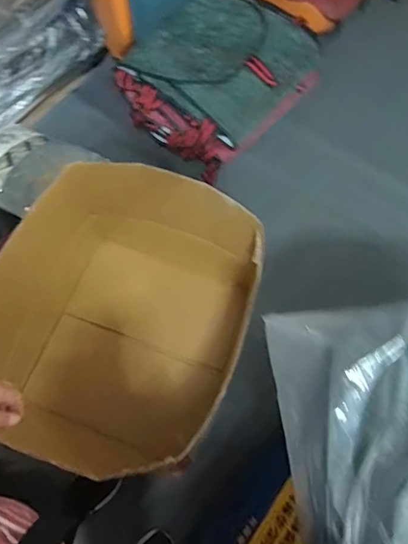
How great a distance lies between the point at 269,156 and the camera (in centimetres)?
156.8

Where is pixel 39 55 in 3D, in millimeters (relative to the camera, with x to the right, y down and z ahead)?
(-520, -682, 1376)

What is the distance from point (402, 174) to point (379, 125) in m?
0.204

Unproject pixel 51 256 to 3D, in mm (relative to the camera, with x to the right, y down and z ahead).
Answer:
(-426, -44, 1244)

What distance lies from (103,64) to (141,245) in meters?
0.779

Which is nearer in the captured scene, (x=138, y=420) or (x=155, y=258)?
(x=138, y=420)

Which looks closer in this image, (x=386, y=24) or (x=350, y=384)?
(x=350, y=384)

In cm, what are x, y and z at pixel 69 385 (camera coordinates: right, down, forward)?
(-33.4, 28.1, 112.8)

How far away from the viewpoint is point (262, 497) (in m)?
0.966

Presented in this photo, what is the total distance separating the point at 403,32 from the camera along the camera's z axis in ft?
6.360

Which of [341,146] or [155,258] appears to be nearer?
[155,258]

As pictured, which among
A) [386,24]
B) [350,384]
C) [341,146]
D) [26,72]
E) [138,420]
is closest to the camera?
[350,384]

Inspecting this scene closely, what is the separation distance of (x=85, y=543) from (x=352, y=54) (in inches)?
73.01

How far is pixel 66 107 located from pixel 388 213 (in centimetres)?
119.8

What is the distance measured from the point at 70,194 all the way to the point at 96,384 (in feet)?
1.659

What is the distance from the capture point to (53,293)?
1255 mm

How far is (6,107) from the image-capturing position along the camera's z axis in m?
1.385

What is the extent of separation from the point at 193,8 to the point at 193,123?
1.261 feet

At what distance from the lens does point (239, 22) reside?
136.9 centimetres

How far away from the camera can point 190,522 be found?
1.067m

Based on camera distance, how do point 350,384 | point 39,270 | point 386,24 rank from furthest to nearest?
point 386,24 > point 39,270 > point 350,384

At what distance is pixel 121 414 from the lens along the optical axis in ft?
3.663

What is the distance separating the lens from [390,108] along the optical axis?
65.37 inches
